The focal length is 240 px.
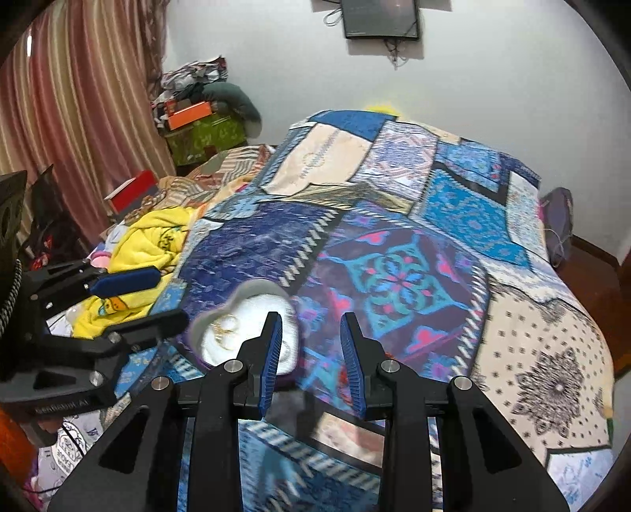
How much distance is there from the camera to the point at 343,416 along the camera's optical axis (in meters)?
0.169

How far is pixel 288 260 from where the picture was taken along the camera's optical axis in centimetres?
28.4

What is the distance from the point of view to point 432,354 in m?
0.193

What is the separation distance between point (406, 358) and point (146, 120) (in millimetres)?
2022

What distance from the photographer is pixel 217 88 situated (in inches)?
47.34

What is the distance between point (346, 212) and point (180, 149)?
1642 mm

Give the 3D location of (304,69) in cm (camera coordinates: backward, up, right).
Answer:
(-115.0, 116.7, -1.7)

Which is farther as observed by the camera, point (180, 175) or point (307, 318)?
point (180, 175)

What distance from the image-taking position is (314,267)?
27.0cm

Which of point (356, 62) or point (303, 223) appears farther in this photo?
point (356, 62)

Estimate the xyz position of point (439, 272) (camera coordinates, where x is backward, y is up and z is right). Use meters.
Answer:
(-0.240, -0.013, 0.145)

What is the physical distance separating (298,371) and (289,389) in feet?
0.061

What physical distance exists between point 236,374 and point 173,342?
20.0 cm

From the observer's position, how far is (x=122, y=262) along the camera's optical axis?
0.438 metres

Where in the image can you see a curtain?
(79, 98)

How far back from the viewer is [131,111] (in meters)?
1.175

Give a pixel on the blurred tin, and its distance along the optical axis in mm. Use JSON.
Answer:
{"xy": [252, 285], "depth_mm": 228}

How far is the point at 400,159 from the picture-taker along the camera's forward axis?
54.7 cm

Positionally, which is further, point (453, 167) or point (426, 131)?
point (426, 131)
